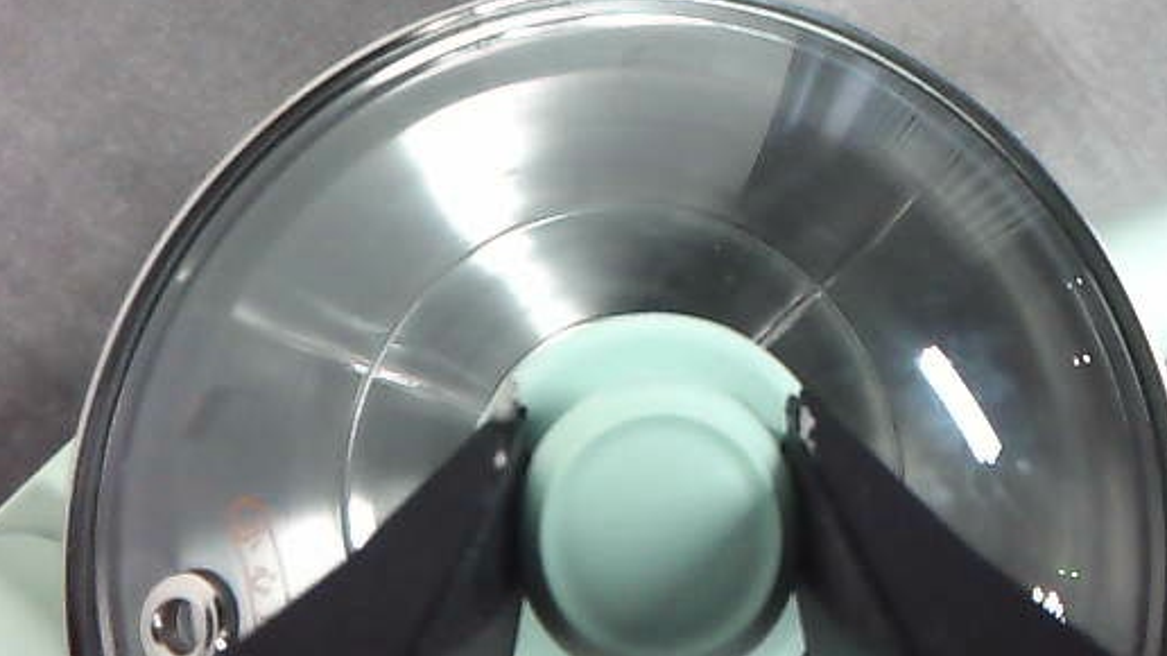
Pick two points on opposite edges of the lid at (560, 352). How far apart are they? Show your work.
Physical size: about 15.2 cm
Edge pixels: (105, 352), (1150, 352)
Apparent size = 1150 - 105 = 1045 px
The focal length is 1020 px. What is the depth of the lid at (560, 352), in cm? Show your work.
Distance = focal length * physical size / apparent size = 1020 * 15.2 / 1045 = 14.8 cm
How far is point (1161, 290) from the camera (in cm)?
18.4
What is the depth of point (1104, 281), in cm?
15.7
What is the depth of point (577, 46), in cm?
16.1
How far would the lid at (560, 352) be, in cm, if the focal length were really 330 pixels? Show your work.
Distance = focal length * physical size / apparent size = 330 * 15.2 / 1045 = 4.8 cm
